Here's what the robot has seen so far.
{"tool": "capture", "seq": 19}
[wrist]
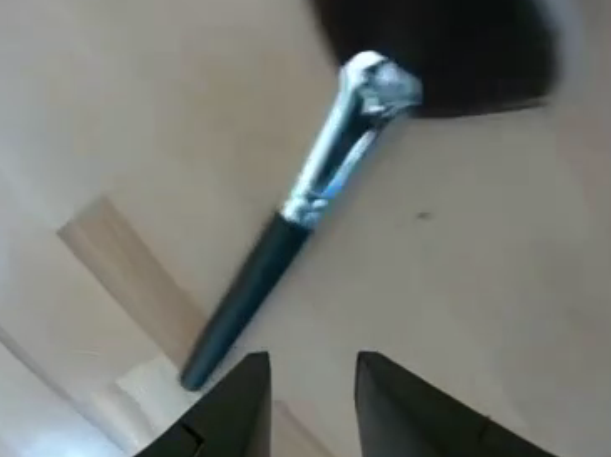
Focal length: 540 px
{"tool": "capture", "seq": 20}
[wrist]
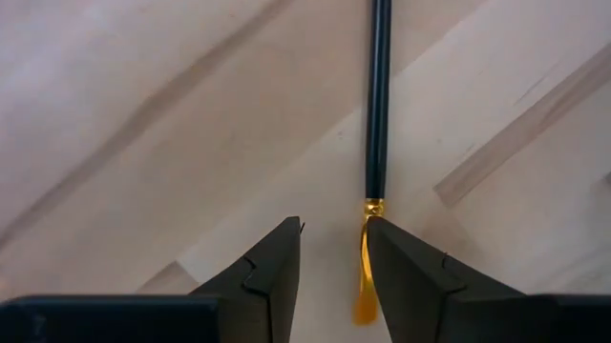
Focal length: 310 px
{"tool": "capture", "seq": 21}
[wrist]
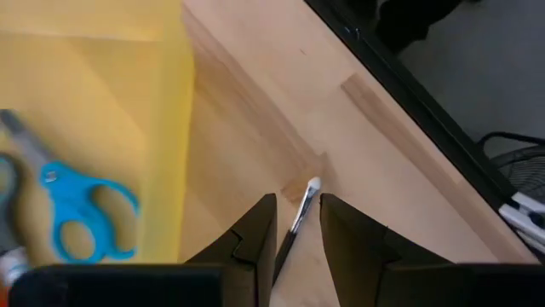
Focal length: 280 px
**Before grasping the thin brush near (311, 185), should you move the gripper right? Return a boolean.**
true

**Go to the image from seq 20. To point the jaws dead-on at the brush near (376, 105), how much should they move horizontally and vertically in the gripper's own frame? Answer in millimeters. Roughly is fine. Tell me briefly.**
Correction is 16 millimetres to the right and 40 millimetres up.

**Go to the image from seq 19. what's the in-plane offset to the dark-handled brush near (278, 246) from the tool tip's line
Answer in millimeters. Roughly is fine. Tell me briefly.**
6 millimetres to the left and 7 millimetres up, roughly.

